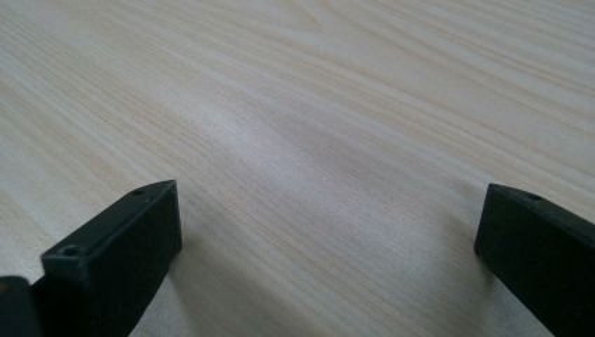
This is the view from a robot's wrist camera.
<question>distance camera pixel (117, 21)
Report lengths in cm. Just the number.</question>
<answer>14.7</answer>
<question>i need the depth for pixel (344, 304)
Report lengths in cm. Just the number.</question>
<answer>9.1</answer>
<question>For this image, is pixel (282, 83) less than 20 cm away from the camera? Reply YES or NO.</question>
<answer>YES</answer>
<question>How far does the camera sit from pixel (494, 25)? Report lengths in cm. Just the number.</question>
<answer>14.5</answer>
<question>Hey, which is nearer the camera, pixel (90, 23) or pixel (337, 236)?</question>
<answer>pixel (337, 236)</answer>
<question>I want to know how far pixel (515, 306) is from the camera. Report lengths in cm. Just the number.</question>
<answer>9.0</answer>
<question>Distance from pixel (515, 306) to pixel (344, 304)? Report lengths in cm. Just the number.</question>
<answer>5.1</answer>
